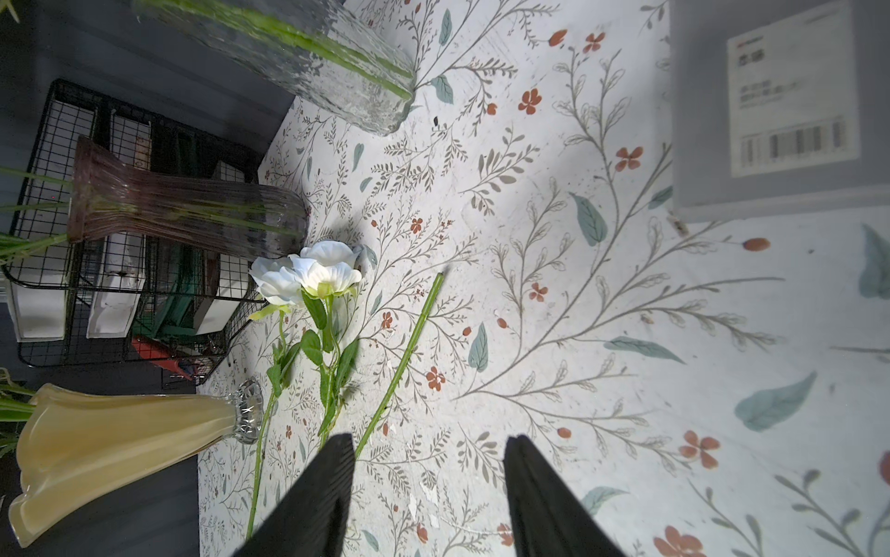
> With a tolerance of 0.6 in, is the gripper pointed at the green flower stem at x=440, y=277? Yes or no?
No.
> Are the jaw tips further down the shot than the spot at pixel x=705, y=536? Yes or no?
No.
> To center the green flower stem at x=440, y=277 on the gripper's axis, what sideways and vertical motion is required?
0.2 in right and 1.0 in down.
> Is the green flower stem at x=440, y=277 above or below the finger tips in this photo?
Above.
